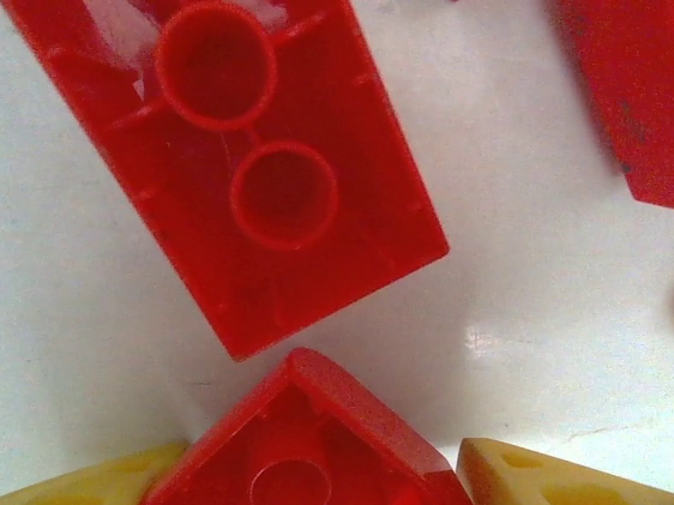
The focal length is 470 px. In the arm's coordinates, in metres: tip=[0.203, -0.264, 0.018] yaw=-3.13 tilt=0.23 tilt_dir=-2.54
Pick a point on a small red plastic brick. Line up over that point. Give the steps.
Small red plastic brick: pixel (312, 480)
Going straight down, the gripper lands at: (327, 462)
Gap right in the image ~ -0.006 m
Gap up in the image ~ 0.012 m, after correcting for the viewing angle (in raw pixels, the point is below the landing spot)
Image right, in the arm's axes = (cos(yaw), sin(yaw)) = (cos(-3.13), sin(-3.13)) = (-1.000, -0.012)
Image up, in the arm's axes = (-sin(yaw), cos(yaw)) = (0.012, -1.000)
Move = gap right * image right + gap up * image up = -0.006 * (-1.000, -0.012) + 0.012 * (0.012, -1.000) = (0.006, -0.012) m
Goal = tip + move = (0.203, -0.264) + (0.006, -0.012) = (0.209, -0.276) m
Distance to move = sqrt(0.006**2 + (-0.012)**2) = 0.013 m
Lined up before the move (within 0.02 m)? 0.013 < 0.02, so yes
